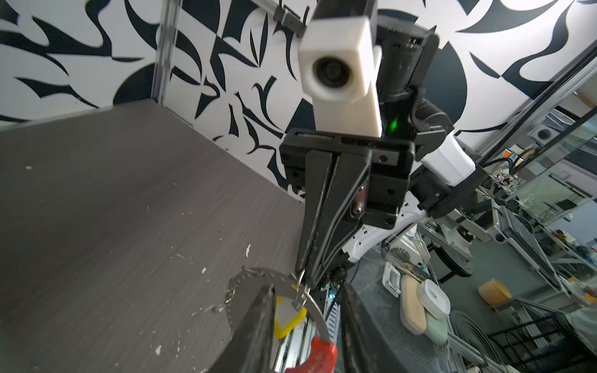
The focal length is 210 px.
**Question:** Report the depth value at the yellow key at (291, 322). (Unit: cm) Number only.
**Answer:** 12.2

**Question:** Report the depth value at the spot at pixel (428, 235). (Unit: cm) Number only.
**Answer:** 116.0

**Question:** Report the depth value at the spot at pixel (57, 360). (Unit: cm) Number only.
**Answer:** 27.9

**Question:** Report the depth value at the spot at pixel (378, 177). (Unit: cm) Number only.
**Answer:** 15.8

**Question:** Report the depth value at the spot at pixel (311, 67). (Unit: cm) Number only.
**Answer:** 10.4

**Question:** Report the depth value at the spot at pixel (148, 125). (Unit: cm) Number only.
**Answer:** 65.3

